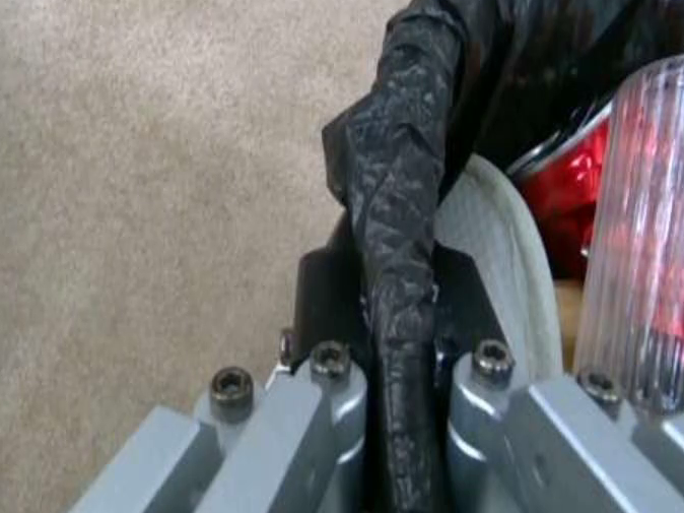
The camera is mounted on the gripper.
<question>How far apart are the point at column 7, row 440 and the point at column 181, row 301 in real space, point to point?
[A] 3.0 inches
[B] 9.5 inches
[C] 4.4 inches
[D] 6.5 inches</question>
<answer>D</answer>
<question>Please determine how far apart the point at column 359, row 28 and the point at column 159, row 309 are.
[A] 9.4 inches
[B] 26.9 inches
[C] 15.9 inches
[D] 45.3 inches</question>
<answer>C</answer>
<question>Say which is nearer to the lens: the point at column 140, row 220 or the point at column 359, row 28.
[A] the point at column 359, row 28
[B] the point at column 140, row 220</question>
<answer>B</answer>
<question>How far back from the lens is the point at column 158, row 42?
[A] 23.2 inches
[B] 50.7 inches</question>
<answer>A</answer>
<question>Which is closer to the camera if you compare the point at column 7, row 440 and the point at column 159, row 309?
[A] the point at column 159, row 309
[B] the point at column 7, row 440</question>
<answer>B</answer>
